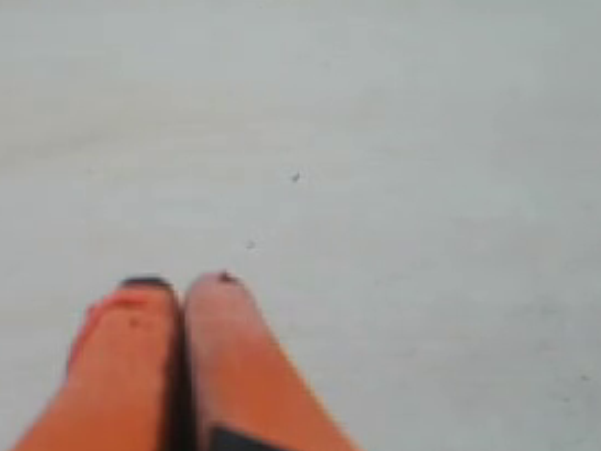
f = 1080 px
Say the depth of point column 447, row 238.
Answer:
Approximately 18.7 in.
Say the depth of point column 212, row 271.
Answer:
Approximately 17.5 in.
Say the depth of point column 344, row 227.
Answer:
Approximately 18.7 in.
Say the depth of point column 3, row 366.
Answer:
Approximately 15.4 in.
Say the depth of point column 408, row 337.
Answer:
Approximately 16.7 in.
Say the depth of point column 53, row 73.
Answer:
Approximately 22.1 in.
